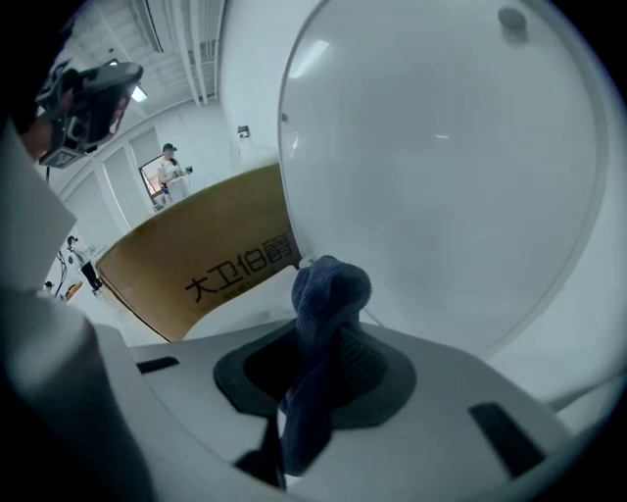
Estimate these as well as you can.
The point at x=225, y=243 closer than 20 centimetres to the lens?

Nope.

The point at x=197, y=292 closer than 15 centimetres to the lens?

Nope.

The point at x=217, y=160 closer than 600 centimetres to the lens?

Yep.

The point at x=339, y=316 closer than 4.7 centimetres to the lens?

Nope.

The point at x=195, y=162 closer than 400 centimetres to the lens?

Yep.

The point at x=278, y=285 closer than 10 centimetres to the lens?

Nope.

